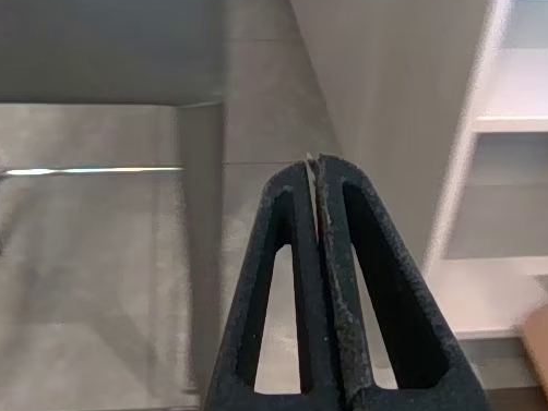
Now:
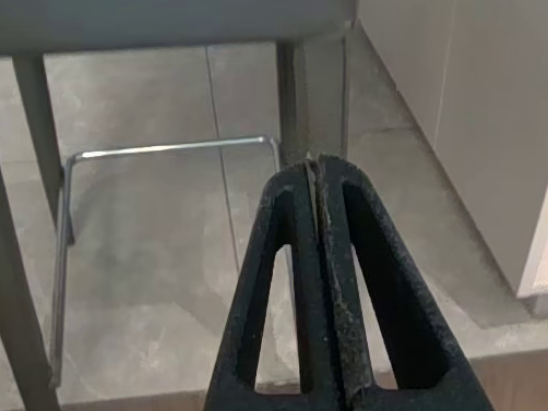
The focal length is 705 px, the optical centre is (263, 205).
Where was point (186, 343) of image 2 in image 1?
[91, 364]
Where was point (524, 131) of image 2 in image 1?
[416, 188]
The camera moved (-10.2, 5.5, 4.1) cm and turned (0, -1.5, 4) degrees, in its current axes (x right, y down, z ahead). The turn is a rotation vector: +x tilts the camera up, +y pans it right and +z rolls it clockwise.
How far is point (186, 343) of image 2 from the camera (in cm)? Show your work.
In image 1: (91, 364)
Lens distortion: small
With the camera's turn undone = (91, 364) rotated by (0, 1.5, -4) degrees = (122, 374)
Disparity in x = 122 − 186 = -64 px
Pixels from centre = 122 − 263 = -141 px
Depth = (focal length × move right − pixels from centre × move ahead) / disparity = (705 × (-10.2) − (-141) × 4.1) / (-64) = (-7191 − (-578.1)) / (-64) = -6612.9 / (-64) = 103.3 cm
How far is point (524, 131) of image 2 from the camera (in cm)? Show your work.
In image 1: (416, 188)
Lens distortion: small
With the camera's turn undone = (416, 188) rotated by (0, 1.5, -4) degrees = (434, 177)
Disparity in x = 434 − 524 = -90 px
Pixels from centre = 434 − 263 = 171 px
Depth = (focal length × move right − pixels from centre × move ahead) / disparity = (705 × (-10.2) − 171 × 4.1) / (-90) = (-7191 − 701.1) / (-90) = -7892.1 / (-90) = 87.7 cm
